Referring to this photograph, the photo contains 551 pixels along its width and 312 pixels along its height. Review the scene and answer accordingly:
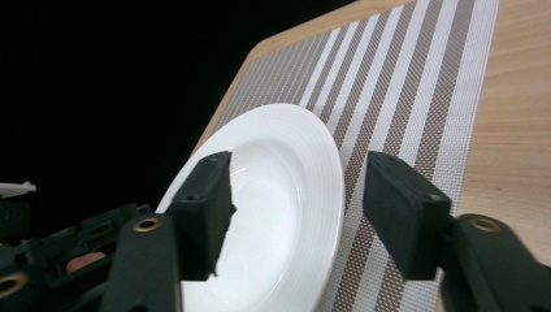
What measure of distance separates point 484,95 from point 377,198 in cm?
12.0

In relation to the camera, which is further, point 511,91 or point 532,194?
point 511,91

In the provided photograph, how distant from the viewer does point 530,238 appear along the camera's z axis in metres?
0.116

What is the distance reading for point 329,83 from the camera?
10.35 inches

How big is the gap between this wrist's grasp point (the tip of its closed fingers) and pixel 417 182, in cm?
4.6

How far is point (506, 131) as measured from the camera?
0.143 meters

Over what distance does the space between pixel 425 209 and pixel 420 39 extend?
19.3 centimetres

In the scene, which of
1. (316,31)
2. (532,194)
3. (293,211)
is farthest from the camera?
(316,31)

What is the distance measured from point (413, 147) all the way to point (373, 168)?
9.7 cm

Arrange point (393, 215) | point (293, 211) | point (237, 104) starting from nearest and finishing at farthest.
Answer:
1. point (393, 215)
2. point (293, 211)
3. point (237, 104)

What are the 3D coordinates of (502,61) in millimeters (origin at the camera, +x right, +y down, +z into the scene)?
(132, -55, 163)

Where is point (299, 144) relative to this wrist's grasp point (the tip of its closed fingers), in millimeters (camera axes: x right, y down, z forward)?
(8, -14, 84)

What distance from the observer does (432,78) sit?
19.0 cm

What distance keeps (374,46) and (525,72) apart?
0.119 metres

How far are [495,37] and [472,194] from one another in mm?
107

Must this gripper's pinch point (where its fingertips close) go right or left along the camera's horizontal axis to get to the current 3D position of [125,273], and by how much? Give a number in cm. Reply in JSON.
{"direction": "left", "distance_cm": 3.9}

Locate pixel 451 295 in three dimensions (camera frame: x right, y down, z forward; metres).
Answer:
(0.042, 0.033, 0.067)

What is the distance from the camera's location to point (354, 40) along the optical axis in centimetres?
27.2

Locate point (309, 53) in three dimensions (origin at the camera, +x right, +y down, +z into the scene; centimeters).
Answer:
(3.9, -11.4, 31.7)

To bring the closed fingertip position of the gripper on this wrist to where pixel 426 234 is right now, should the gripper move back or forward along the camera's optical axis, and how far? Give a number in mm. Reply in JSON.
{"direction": "back", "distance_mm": 41}

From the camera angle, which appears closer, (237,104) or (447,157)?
(447,157)

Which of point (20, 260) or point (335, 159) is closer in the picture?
point (335, 159)

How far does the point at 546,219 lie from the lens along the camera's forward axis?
0.382 feet

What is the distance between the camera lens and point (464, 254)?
0.200ft

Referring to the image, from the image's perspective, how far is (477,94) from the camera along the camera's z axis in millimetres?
163

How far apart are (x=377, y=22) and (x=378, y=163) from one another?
0.221 m

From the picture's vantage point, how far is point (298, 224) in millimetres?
201
